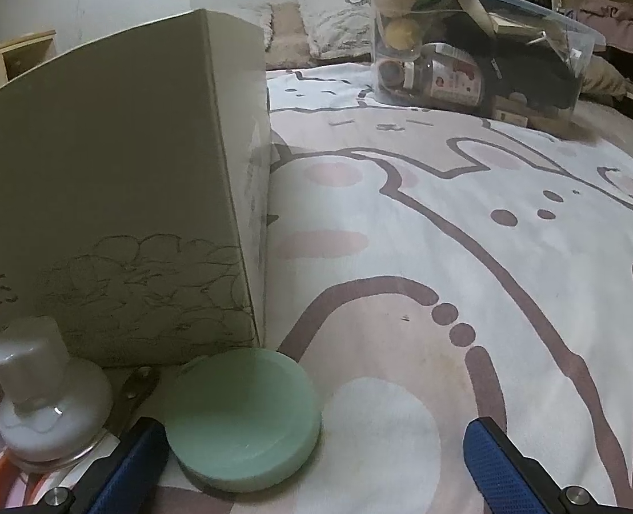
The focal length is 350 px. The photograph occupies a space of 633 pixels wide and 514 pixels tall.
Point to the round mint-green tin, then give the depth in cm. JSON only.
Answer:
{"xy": [245, 421], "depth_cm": 9.3}

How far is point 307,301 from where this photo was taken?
0.488 ft

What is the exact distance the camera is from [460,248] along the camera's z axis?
181 mm

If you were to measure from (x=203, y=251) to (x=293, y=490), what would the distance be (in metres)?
0.07

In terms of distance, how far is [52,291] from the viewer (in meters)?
0.10

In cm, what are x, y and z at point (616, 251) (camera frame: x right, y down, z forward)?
(21.2, -1.6, 18.5)

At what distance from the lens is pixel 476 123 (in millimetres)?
422

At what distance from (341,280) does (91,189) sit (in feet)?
0.36

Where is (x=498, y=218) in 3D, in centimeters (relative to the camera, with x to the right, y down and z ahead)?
(12.0, -3.0, 21.2)

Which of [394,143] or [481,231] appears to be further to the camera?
[394,143]

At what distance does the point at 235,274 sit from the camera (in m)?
0.10

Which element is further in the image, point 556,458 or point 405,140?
point 405,140

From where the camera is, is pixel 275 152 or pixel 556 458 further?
pixel 275 152

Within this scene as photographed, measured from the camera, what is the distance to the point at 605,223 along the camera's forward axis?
0.717 feet

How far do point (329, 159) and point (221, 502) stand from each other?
26.3 centimetres

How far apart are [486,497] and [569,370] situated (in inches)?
2.75

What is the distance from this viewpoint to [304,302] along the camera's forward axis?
5.86 inches

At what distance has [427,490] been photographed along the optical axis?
79mm
